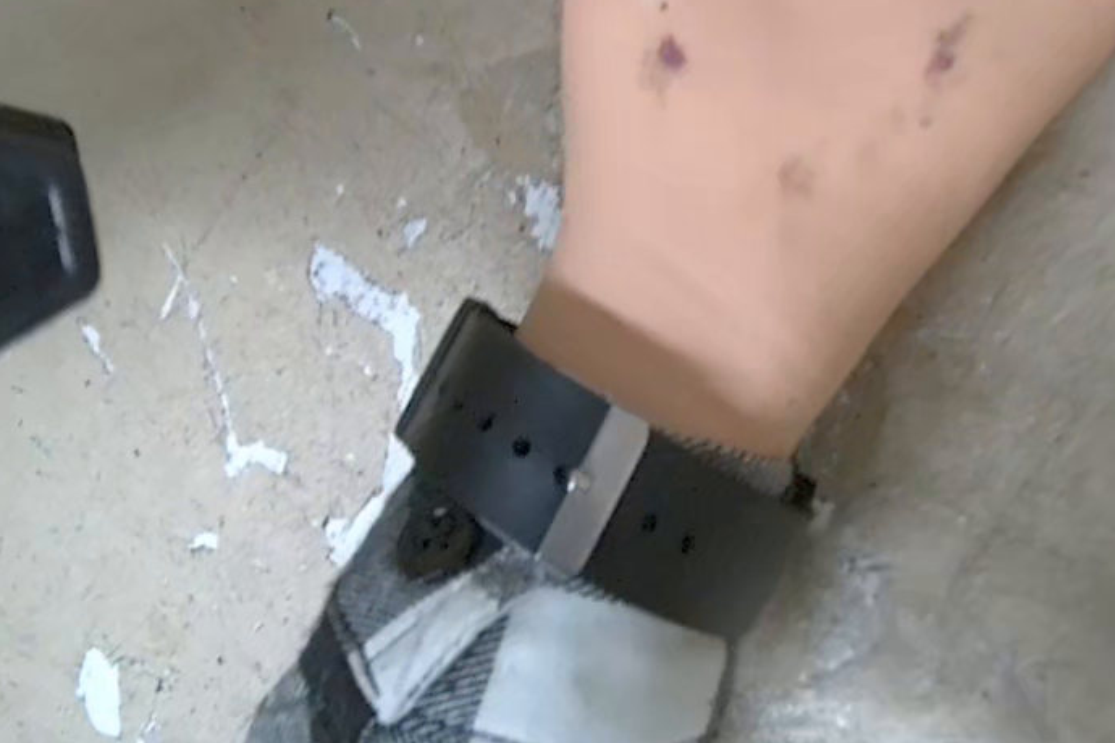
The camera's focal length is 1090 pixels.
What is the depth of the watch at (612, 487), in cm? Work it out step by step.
True size ≈ 5.7 cm
Opposite edges: (419, 382), (778, 578)
Apparent size = √((778 − 419)² + (578 − 382)²) = 409 px
Depth = focal length × true size ÷ apparent size = 1090 × 5.7 ÷ 409 = 15.2 cm
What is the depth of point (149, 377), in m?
0.245
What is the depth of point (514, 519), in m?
0.142
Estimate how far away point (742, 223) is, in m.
0.156
